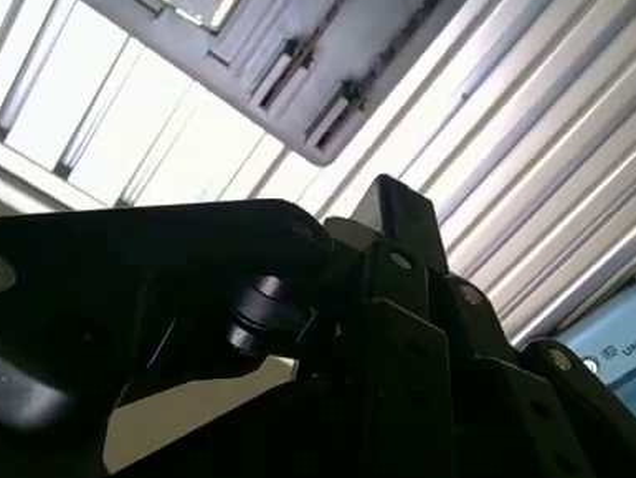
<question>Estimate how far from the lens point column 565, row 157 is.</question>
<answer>Around 37.0 cm.</answer>
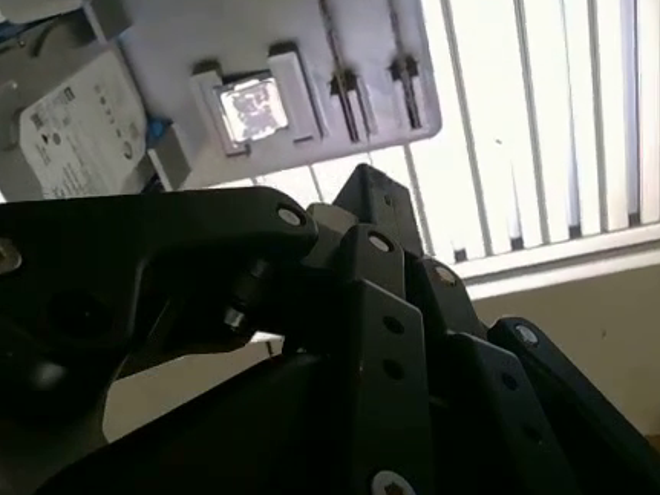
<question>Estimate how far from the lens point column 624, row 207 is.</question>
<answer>Around 39.6 cm.</answer>
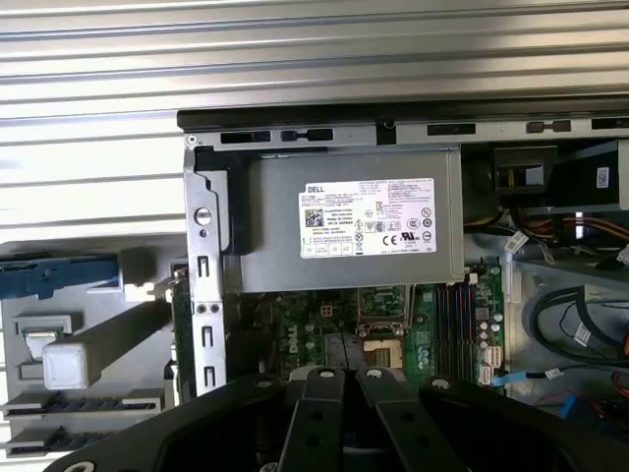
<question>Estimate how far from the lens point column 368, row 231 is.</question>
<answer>Around 22.3 cm.</answer>
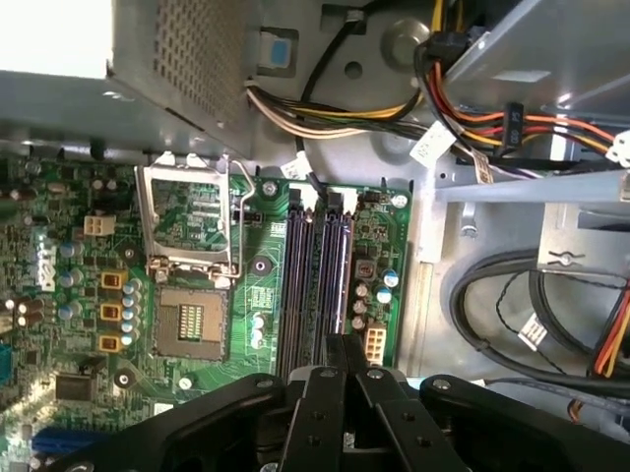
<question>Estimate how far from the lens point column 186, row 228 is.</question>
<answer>Around 21.8 cm.</answer>
